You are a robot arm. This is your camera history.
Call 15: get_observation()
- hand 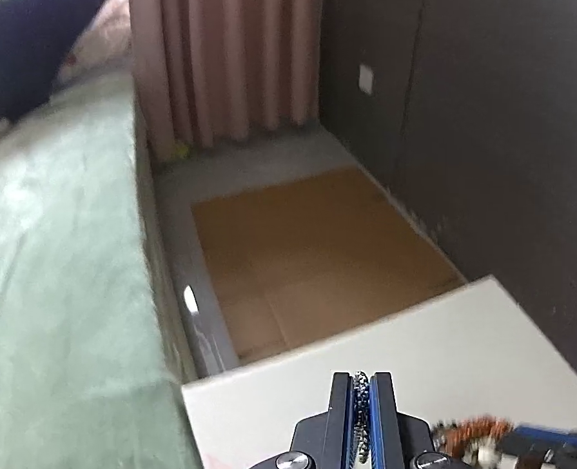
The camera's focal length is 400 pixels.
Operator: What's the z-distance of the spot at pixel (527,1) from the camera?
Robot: 25.5 inches
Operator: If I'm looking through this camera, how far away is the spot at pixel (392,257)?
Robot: 47.1 inches
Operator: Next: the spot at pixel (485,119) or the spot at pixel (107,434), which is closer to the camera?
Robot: the spot at pixel (107,434)
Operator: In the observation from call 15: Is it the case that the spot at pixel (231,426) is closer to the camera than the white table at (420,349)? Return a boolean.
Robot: true
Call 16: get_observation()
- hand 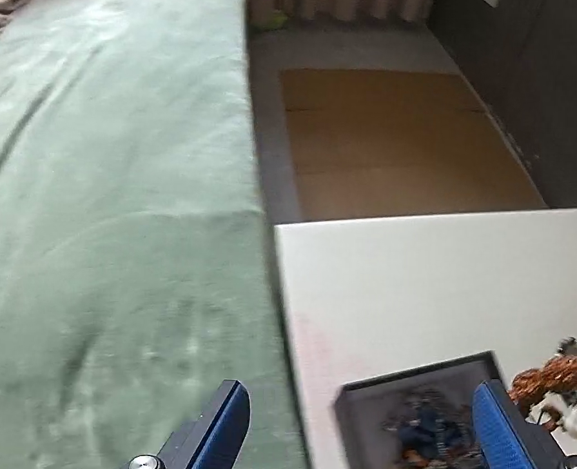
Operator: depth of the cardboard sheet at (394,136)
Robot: 43.5 inches
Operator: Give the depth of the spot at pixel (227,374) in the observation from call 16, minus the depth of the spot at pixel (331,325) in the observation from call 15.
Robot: -29.1 inches
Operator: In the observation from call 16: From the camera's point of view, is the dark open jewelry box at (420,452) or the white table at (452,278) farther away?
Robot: the white table
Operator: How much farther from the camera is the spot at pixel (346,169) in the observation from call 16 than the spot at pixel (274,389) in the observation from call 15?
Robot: 23.9 inches
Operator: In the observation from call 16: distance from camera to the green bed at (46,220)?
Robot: 14.2 inches
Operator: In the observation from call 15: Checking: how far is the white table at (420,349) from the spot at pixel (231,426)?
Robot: 9.4 inches
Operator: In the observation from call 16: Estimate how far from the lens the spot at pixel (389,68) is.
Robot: 52.8 inches
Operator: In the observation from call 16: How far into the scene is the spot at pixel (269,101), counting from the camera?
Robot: 47.0 inches
